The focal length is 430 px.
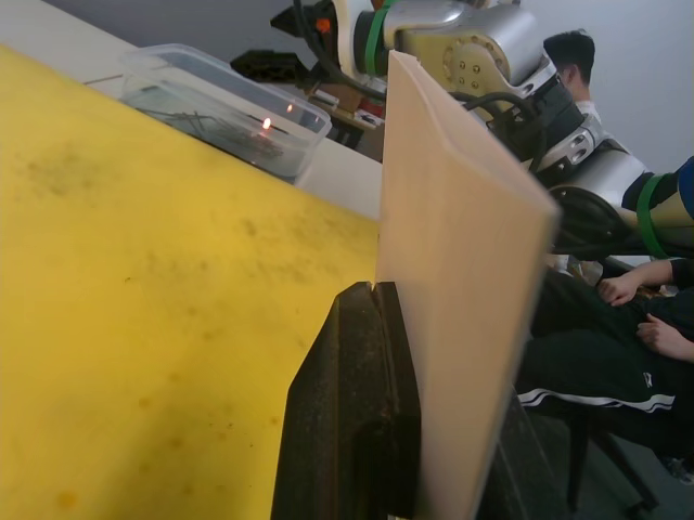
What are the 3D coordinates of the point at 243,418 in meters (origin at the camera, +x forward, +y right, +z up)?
(0.205, -0.050, -0.075)

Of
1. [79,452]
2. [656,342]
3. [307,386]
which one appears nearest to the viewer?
[307,386]

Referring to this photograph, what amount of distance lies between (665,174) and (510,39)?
0.141 meters

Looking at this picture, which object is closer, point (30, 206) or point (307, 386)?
point (307, 386)

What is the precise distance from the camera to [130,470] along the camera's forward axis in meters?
0.166

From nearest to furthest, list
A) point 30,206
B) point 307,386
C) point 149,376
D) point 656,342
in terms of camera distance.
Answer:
point 307,386, point 149,376, point 30,206, point 656,342

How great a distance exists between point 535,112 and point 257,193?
231mm

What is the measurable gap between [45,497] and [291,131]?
0.450 metres

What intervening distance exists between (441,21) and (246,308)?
245mm

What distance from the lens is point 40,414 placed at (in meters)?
0.169

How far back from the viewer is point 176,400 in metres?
0.198

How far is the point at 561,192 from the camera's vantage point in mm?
327

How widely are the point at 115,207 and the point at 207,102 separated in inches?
9.98

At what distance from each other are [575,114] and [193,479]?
13.00 inches

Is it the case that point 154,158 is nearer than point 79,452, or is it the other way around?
point 79,452

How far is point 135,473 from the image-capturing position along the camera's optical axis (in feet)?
0.546

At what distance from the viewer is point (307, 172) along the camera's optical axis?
19.22 inches

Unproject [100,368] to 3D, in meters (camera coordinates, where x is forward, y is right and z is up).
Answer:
(0.193, -0.113, -0.048)

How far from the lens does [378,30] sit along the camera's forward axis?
334 millimetres

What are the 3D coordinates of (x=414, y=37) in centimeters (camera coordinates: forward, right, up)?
(32.4, 5.0, 17.1)

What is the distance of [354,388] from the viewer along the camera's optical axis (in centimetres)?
6.1

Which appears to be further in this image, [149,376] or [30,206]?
[30,206]

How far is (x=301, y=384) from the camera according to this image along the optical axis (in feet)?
0.212
